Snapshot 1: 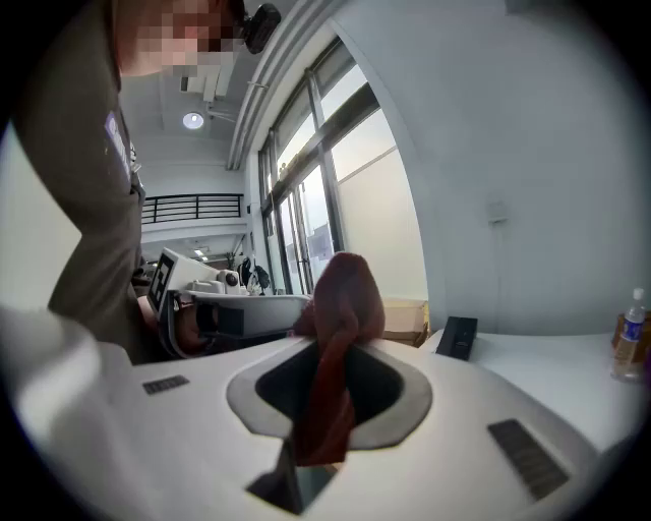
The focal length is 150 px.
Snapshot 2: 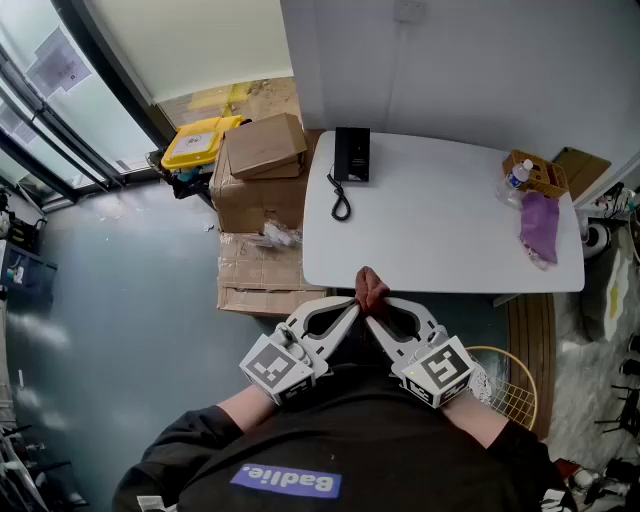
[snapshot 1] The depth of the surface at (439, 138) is 0.5 m.
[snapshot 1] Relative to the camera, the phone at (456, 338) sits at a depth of 0.4 m.
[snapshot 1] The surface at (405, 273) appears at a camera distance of 1.2 m.
